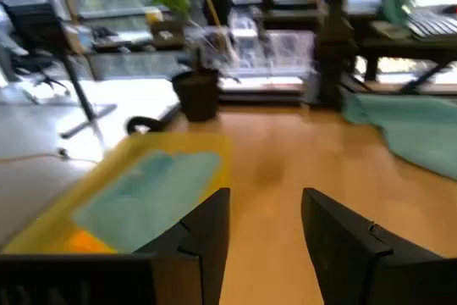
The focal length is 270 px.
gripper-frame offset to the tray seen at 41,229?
left: 24.5 centimeters, then down: 13.3 centimeters, then forward: 17.0 centimeters
